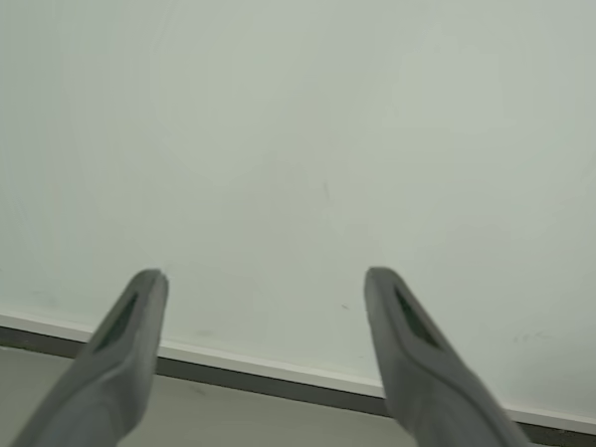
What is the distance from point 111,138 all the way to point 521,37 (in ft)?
1.654

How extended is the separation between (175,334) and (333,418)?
0.292m

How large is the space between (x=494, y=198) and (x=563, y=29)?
210 millimetres

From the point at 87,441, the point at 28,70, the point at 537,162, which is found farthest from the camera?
the point at 537,162

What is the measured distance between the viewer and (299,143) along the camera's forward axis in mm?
625

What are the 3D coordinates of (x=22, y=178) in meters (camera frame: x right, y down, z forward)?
(-0.371, -0.062, 0.629)

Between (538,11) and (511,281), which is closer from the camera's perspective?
(538,11)

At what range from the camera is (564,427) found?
83.7 cm

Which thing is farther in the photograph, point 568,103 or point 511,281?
point 511,281

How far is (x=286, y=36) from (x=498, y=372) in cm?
60.0

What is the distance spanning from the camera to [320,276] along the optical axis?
2.315ft

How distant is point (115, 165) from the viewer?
2.057 feet

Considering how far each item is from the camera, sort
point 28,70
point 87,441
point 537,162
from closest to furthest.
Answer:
1. point 87,441
2. point 28,70
3. point 537,162

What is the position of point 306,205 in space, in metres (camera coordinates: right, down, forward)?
(0.010, -0.024, 0.660)

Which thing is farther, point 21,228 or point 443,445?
point 21,228

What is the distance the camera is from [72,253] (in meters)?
0.676

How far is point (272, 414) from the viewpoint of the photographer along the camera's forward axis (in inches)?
30.15

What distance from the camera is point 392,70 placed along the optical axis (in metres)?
0.595

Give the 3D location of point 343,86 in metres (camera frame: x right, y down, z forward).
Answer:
(0.053, -0.163, 0.600)

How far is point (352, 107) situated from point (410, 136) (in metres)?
0.082

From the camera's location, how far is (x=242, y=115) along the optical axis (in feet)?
1.992

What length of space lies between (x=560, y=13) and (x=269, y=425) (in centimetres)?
66.8

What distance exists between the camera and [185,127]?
610 millimetres
